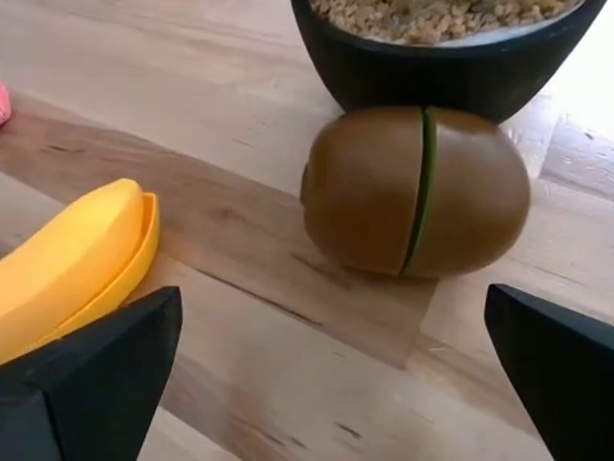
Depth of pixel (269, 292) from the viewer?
around 14.6 cm
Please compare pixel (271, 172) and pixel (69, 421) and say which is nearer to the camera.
pixel (69, 421)
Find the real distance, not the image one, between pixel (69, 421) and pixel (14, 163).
around 17.8 cm
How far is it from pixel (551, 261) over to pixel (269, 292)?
around 9.6 cm
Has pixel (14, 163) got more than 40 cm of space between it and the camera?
no
